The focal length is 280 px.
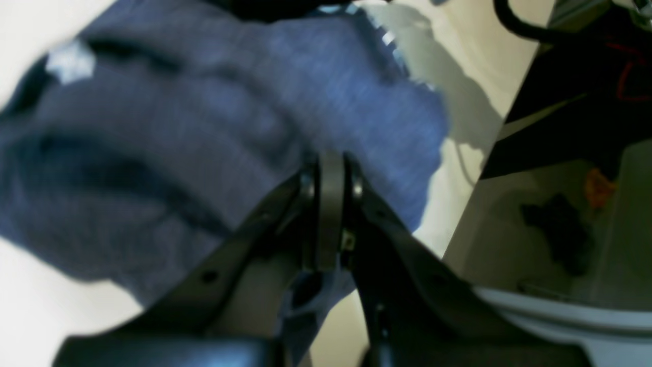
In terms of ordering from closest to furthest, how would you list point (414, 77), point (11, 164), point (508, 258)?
point (11, 164) < point (414, 77) < point (508, 258)

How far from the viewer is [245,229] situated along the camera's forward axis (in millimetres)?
78

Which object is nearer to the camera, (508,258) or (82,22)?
(82,22)

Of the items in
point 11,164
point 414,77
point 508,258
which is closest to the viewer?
point 11,164

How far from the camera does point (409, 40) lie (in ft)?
0.826

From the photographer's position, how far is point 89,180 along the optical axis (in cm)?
14.4

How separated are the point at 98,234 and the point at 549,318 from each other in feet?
0.873

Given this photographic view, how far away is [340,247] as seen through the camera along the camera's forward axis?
0.097 meters

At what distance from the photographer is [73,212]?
0.455ft

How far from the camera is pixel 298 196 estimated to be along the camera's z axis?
3.66 inches

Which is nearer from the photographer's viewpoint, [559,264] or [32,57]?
[32,57]

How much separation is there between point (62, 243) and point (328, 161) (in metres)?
0.143

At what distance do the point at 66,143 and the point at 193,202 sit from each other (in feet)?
0.224

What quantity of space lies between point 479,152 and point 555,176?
2.004 metres

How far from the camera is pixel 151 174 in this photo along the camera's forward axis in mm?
153

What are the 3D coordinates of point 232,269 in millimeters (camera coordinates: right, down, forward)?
(-23, 19, 63)

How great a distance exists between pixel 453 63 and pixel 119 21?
268 mm

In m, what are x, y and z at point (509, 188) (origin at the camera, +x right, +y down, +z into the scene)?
(1.022, 0.010, 1.588)

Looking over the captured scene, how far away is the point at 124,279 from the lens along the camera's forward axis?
0.477 feet

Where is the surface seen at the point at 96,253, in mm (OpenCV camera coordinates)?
(-122, 35, 141)

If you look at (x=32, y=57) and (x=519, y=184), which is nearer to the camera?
(x=32, y=57)

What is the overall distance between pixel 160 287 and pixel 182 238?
28 millimetres

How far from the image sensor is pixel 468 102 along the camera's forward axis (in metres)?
0.269
